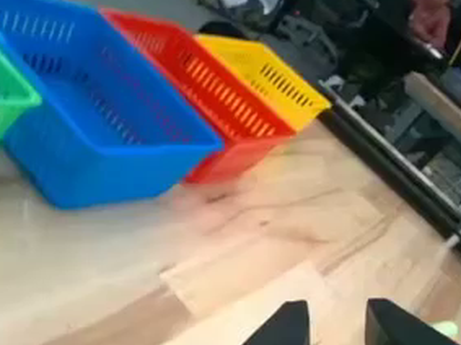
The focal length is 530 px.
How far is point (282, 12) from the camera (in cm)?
442.9
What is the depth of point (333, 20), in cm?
423.6
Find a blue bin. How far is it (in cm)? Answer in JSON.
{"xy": [79, 157], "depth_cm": 26.9}
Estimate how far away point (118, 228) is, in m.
0.318
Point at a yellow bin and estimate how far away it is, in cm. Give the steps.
Pixel: (274, 80)
Edges: (227, 38), (313, 117)
Span in pixels = sqrt((313 - 227)^2 + (117 - 38)^2) = 117 px
Real span ≈ 13.1 cm
Distance = focal length * real span / span in pixels = 530 * 13.1 / 117 = 59.3 cm
